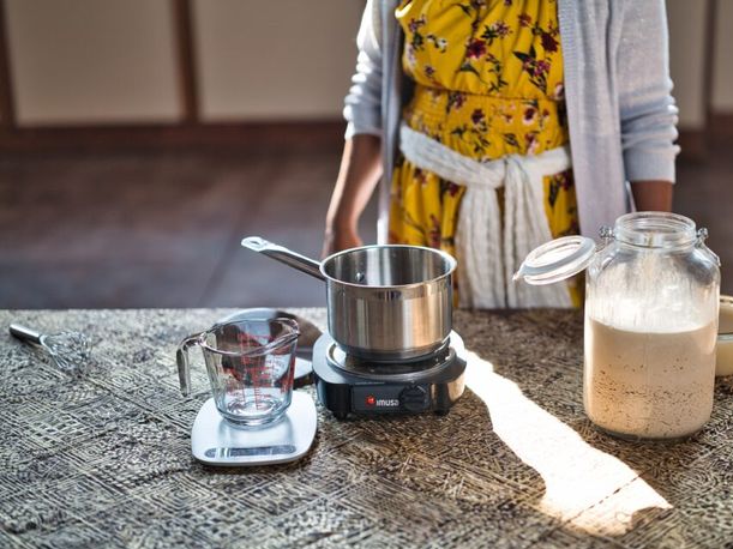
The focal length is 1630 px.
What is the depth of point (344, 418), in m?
2.100
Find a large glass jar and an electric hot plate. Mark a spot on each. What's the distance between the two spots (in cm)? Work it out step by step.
Large glass jar: at (643, 323), depth ≈ 200.0 cm
Electric hot plate: at (388, 381), depth ≈ 206.1 cm
Offset across the image ≈ 32.4 cm
Depth offset = 206.1 - 200.0 = 6.1 cm
Distance = sqrt(offset across the image^2 + depth offset^2) = sqrt(32.4^2 + 6.1^2) = 33.0 cm
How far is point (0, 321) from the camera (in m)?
2.477
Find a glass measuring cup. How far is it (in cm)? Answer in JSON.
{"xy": [246, 367], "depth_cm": 202.4}
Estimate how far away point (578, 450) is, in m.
2.022
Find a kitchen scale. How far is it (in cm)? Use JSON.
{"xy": [270, 435], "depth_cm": 203.6}
